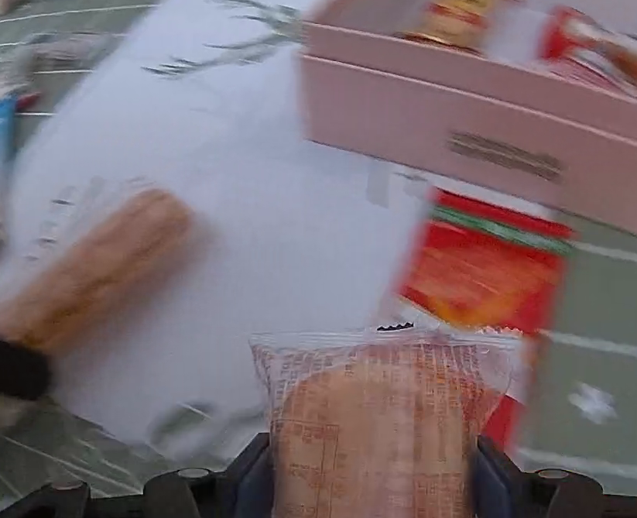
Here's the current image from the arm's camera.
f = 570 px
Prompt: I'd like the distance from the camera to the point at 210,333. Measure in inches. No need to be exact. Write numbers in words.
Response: nine inches

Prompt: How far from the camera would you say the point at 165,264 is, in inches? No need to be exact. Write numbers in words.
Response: ten inches

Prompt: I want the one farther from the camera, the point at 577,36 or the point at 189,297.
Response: the point at 577,36

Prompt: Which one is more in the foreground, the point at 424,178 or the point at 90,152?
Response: the point at 424,178

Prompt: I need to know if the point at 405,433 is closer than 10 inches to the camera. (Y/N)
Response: Y

